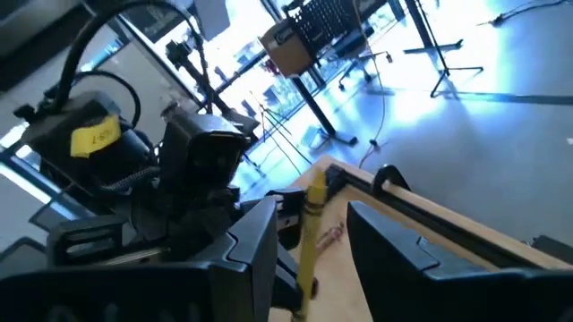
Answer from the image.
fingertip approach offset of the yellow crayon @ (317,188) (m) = 0.03
